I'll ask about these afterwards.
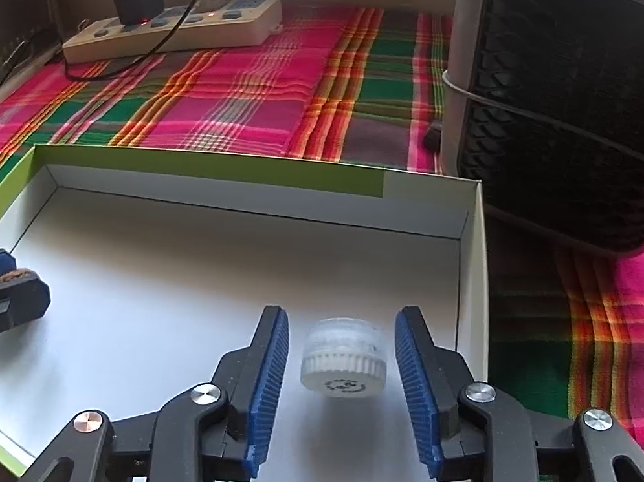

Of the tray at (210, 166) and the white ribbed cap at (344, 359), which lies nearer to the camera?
The closer one is the white ribbed cap.
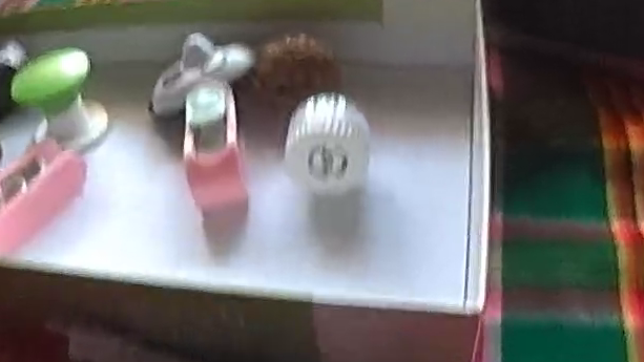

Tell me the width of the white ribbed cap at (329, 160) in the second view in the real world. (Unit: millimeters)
I'd say 26 mm.
